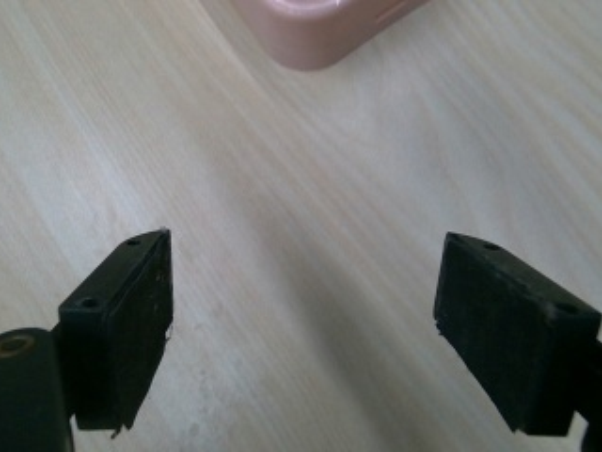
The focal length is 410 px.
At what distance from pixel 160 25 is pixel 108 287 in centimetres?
14.0

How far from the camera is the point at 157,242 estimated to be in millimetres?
87

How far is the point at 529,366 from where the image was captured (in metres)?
0.072

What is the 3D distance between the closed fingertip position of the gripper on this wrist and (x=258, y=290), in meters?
0.050

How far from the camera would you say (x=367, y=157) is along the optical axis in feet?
0.526

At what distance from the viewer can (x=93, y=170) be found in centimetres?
16.3

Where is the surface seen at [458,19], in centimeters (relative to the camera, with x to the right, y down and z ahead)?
(6.1, -8.0, 16.5)

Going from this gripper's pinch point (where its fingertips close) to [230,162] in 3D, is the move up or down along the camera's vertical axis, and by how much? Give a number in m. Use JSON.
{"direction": "up", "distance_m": 0.032}

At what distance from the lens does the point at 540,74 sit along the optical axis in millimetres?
162

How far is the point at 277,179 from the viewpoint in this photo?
6.31 inches

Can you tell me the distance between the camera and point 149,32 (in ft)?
0.550

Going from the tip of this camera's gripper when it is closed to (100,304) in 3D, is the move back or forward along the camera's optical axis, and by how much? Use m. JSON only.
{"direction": "back", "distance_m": 0.049}

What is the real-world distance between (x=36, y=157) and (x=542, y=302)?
0.601ft

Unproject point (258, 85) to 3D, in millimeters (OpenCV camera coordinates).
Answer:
(-17, -57, 164)

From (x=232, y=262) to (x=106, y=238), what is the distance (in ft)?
0.175

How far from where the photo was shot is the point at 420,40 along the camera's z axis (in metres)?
0.164

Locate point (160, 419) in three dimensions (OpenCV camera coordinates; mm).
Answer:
(-54, 75, 153)

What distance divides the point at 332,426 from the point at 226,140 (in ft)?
0.381

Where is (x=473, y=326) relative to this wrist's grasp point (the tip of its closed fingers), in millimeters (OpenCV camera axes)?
(37, 14, -25)

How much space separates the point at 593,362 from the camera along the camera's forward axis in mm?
69

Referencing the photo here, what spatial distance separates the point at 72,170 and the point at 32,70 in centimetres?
5.0

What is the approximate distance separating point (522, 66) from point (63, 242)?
0.194 metres
